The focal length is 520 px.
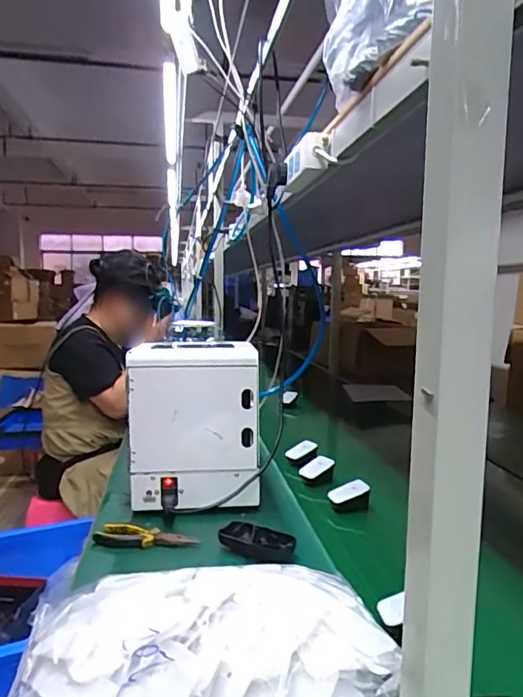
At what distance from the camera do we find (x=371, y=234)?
5.535 feet

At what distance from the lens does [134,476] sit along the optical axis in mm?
847

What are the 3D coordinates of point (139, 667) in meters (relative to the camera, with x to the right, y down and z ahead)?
(-0.104, 0.270, 0.438)

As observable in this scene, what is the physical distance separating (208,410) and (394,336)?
1423 millimetres

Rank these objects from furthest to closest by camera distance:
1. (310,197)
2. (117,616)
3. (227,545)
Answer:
(310,197) > (227,545) > (117,616)

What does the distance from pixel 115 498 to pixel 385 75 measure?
809 mm

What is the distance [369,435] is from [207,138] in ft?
5.145

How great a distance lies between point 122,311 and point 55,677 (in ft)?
3.806

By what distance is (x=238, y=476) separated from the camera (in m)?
0.863

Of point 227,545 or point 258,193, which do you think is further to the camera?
point 258,193

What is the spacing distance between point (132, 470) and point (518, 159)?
802 mm

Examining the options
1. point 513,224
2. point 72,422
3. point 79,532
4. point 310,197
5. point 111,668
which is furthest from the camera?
point 513,224

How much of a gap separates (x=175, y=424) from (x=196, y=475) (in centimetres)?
9.1

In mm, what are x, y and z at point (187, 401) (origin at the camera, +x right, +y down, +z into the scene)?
(-120, 86, 846)

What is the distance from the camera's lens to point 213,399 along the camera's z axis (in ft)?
2.781

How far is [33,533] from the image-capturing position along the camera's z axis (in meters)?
1.078

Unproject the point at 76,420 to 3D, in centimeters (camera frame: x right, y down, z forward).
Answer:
(-54.6, 21.2, 152.4)

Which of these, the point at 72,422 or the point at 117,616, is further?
the point at 72,422

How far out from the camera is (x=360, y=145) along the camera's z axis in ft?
2.070

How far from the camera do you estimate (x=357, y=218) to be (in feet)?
5.437

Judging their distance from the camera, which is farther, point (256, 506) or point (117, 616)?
point (256, 506)

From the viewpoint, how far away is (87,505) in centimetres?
150.0

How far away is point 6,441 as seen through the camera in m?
2.078
